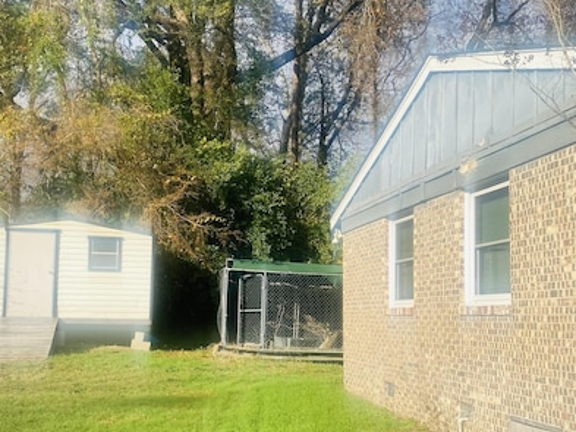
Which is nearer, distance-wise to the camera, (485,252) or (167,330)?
(485,252)

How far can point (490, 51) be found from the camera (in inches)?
265

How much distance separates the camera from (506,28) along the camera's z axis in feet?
61.6

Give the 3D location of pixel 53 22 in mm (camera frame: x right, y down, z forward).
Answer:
(-5637, -4633, 18487)

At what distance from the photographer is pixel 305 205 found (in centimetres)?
2149

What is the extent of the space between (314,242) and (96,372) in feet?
31.8

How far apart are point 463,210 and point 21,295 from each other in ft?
38.9

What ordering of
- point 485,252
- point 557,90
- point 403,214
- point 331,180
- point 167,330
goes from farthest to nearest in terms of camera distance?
point 331,180 → point 167,330 → point 403,214 → point 485,252 → point 557,90

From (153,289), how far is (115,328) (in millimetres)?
1319

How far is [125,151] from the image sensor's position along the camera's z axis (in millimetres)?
18771

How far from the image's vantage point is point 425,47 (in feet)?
66.3

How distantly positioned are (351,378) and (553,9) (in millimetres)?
7577

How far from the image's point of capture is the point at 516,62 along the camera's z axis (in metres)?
6.05

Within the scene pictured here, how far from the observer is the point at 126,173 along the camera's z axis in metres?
18.8

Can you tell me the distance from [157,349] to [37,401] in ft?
25.8

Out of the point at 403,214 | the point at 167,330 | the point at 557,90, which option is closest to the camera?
the point at 557,90

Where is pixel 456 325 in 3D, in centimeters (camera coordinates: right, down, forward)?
(167, 109, 741)

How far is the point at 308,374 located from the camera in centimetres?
1388

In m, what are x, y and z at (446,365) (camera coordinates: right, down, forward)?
(1.62, 1.53, 7.62)

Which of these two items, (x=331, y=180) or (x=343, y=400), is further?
(x=331, y=180)

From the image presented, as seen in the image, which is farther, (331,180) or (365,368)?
(331,180)

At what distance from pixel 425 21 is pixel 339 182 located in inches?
196

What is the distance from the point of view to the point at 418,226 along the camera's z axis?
8.51 m
